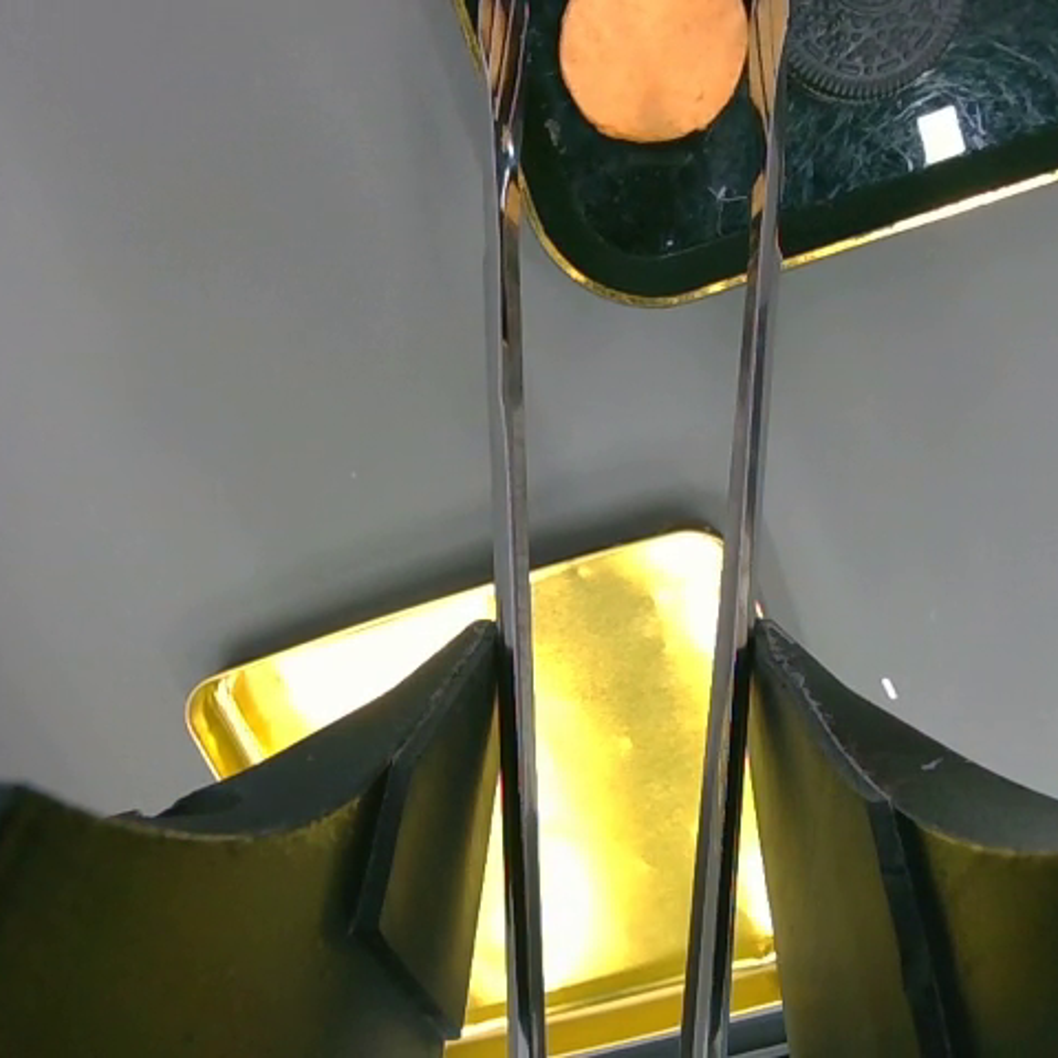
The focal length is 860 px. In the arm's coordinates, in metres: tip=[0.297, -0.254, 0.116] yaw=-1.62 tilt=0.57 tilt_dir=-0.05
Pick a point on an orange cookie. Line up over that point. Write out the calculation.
Orange cookie: at (655, 62)
Spot straight below the gripper: (626, 495)
Error right in the image: about 0.008 m
Error up in the image: about 0.107 m
Image right, in the arm's axes = (cos(yaw), sin(yaw)) = (cos(-1.62), sin(-1.62)) = (-0.049, -0.999)
Image up, in the arm's axes = (-sin(yaw), cos(yaw)) = (0.999, -0.049)
Move = error right * image right + error up * image up = 0.008 * (-0.049, -0.999) + 0.107 * (0.999, -0.049) = (0.107, -0.013) m
Goal = tip + move = (0.297, -0.254) + (0.107, -0.013) = (0.404, -0.267) m
Length of the move = sqrt(0.107^2 + (-0.013)^2) = 0.108 m
Lined up already (within 0.02 m)? 0.108 >= 0.02, so no
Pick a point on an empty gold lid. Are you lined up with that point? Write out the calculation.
Empty gold lid: at (300, 691)
Spot straight below the gripper: (626, 495)
Error right in the image: about -0.103 m
Error up in the image: about -0.063 m
Image right, in the arm's axes = (cos(yaw), sin(yaw)) = (cos(-1.62), sin(-1.62)) = (-0.049, -0.999)
Image up, in the arm's axes = (-sin(yaw), cos(yaw)) = (0.999, -0.049)
Move = error right * image right + error up * image up = -0.103 * (-0.049, -0.999) + (-0.063) * (0.999, -0.049) = (-0.058, 0.106) m
Goal = tip + move = (0.297, -0.254) + (-0.058, 0.106) = (0.239, -0.148) m
Length of the move = sqrt((-0.058)^2 + 0.106^2) = 0.121 m
Lined up (within 0.02 m)? 0.121 >= 0.02, so no
